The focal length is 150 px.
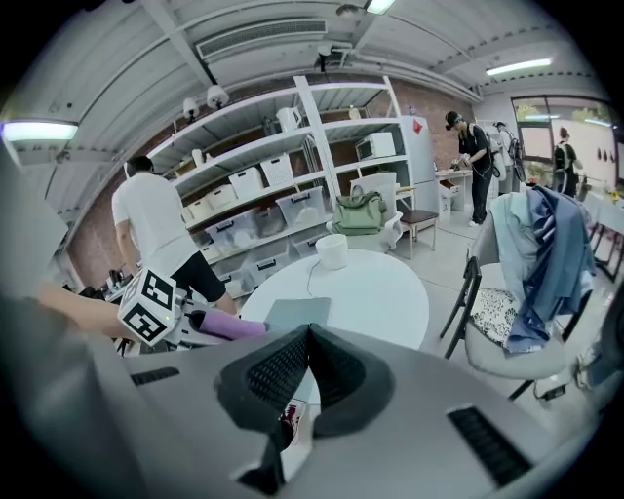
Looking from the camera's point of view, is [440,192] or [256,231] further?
[440,192]

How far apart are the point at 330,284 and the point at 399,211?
6.147 feet

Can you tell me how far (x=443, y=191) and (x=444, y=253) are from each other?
111.9 centimetres

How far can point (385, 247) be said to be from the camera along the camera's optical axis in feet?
3.255

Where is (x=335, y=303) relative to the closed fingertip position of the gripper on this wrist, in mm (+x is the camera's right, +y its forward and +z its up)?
(64, 229, -69)

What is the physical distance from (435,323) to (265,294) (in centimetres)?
105.6

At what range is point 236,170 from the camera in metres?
1.561

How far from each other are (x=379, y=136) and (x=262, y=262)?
1729mm

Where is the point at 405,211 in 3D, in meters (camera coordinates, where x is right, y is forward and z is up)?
(1.072, 1.499, 0.465)

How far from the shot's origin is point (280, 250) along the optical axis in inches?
53.20

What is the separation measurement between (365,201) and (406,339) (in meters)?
1.206

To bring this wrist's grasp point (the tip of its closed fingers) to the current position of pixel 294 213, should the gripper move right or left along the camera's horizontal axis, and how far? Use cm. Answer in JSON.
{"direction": "left", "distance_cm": 15.3}

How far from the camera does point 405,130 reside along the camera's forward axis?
120.8 cm

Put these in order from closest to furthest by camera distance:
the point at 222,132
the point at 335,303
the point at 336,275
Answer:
the point at 335,303 → the point at 336,275 → the point at 222,132

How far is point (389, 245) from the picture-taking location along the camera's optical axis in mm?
1017

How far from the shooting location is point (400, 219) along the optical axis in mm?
1350

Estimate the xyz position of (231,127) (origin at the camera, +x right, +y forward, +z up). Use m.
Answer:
(-0.876, 1.195, 1.365)

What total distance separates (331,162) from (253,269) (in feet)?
4.020

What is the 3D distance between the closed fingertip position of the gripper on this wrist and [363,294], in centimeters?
26.6

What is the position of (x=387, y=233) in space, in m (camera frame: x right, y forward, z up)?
(0.510, 0.925, 0.127)

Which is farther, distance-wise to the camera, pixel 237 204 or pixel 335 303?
pixel 237 204

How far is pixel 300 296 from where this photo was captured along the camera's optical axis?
395mm

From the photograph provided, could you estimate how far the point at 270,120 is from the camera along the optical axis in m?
1.045

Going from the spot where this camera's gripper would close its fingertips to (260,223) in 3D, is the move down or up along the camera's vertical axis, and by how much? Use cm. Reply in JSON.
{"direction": "up", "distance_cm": 32.1}

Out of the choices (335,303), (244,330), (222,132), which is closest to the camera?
(244,330)

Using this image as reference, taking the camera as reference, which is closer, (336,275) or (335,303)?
(335,303)

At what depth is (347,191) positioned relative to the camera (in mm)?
1868
